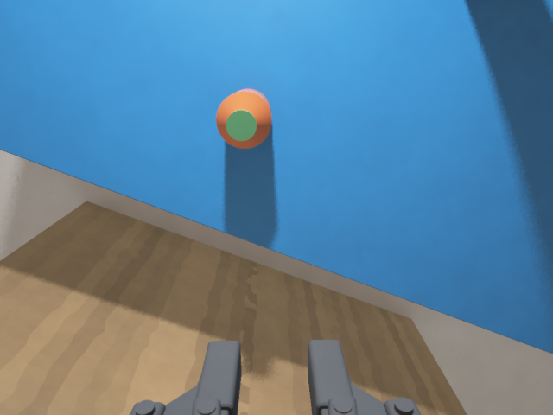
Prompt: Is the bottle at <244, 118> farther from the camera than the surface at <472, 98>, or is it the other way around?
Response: surface at <472, 98>

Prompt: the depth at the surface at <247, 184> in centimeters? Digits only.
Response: 57.2

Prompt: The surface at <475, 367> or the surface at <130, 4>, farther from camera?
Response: surface at <475, 367>

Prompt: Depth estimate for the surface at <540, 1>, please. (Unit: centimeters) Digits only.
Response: 50.5

